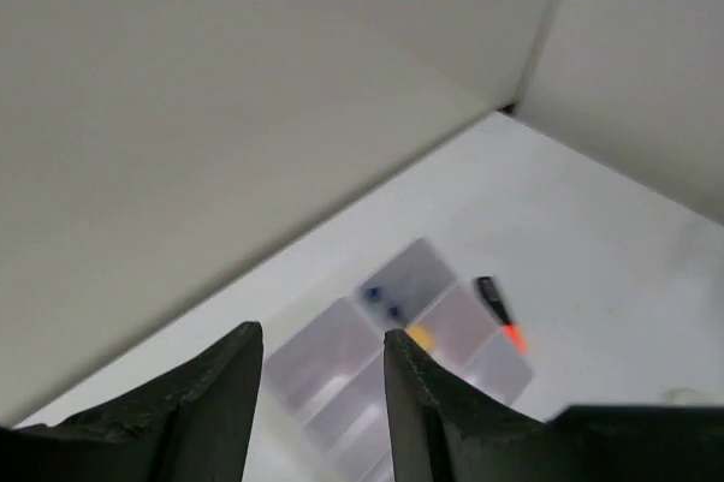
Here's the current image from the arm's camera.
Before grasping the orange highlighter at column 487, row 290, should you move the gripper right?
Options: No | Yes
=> Yes
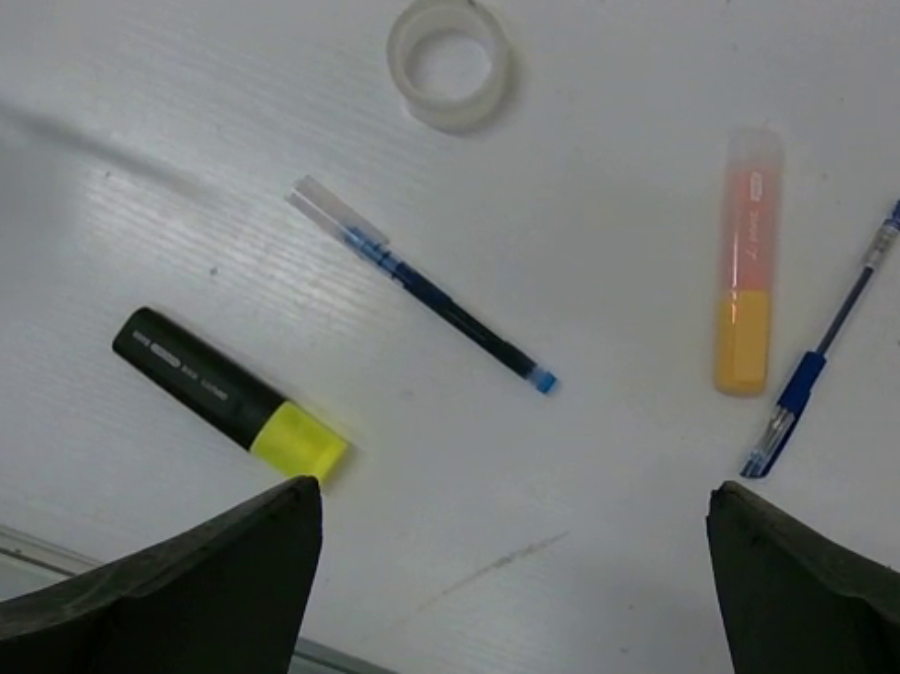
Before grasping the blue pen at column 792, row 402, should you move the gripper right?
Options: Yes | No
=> Yes
